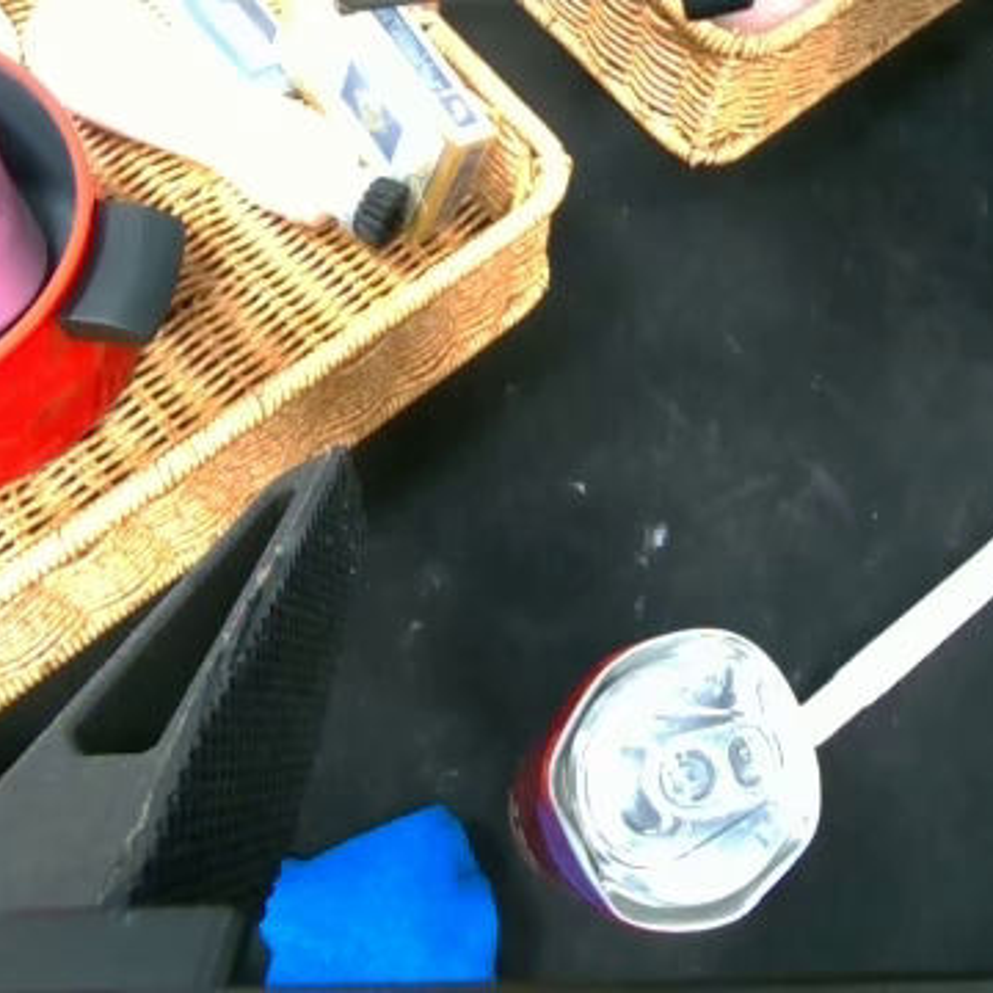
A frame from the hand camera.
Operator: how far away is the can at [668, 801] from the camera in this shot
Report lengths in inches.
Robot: 6.5 inches or so.
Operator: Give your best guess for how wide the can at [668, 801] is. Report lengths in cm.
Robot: About 5.0 centimetres across.
